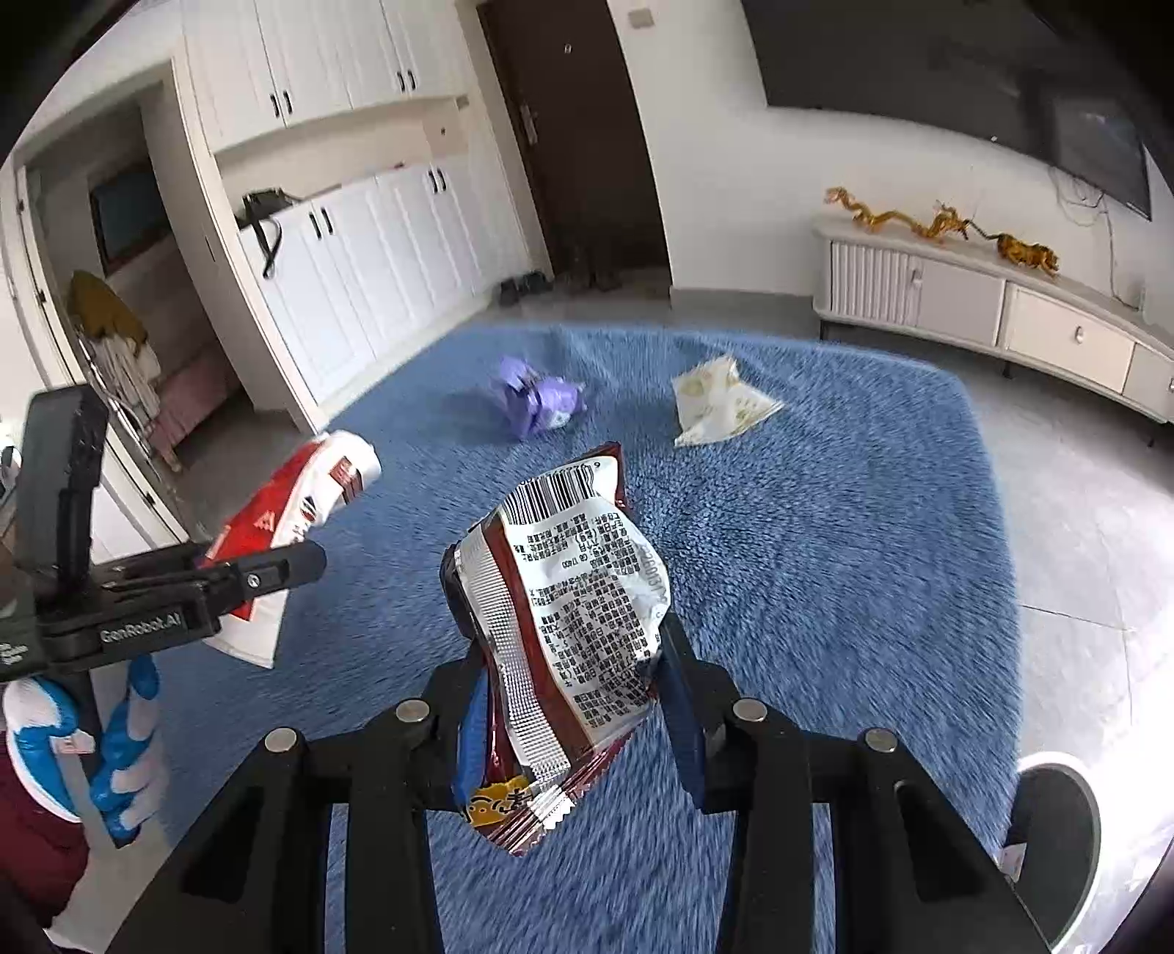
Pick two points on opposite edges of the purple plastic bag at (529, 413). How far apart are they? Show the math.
Real size ≈ 5.0 cm
Edge pixels: (518, 439), (545, 377)
Size in the image = √((545 - 518)² + (439 - 377)²) = 68 px
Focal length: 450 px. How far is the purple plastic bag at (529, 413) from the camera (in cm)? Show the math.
Distance = focal length · real size / size in the image = 450 · 5.0 / 68 = 33.1 cm
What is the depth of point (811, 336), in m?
1.268
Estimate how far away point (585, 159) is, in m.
1.852
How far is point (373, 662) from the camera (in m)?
0.213
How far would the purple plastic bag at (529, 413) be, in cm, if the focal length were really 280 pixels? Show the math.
Distance = focal length · real size / size in the image = 280 · 5.0 / 68 = 20.6 cm
